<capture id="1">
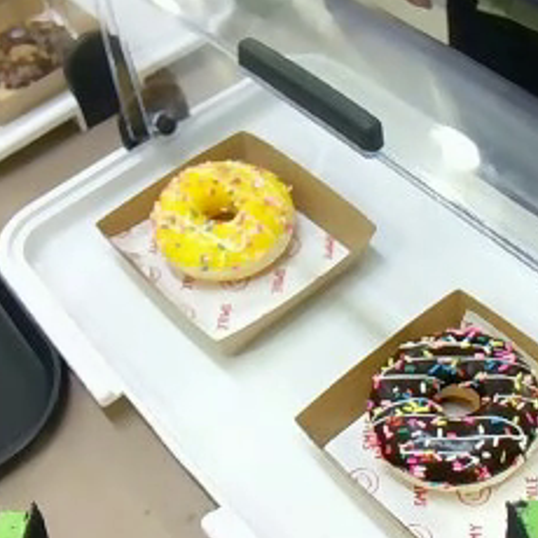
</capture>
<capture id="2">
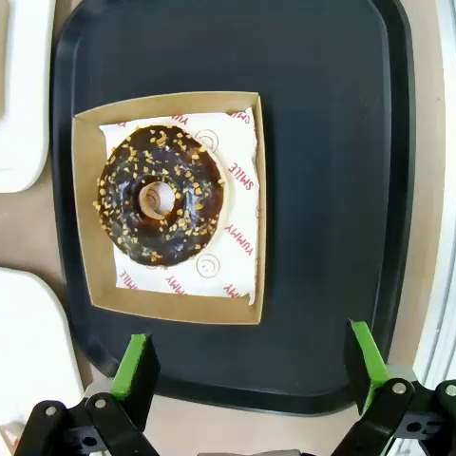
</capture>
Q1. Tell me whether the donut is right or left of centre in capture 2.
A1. Left.

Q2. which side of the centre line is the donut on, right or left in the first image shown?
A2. Right.

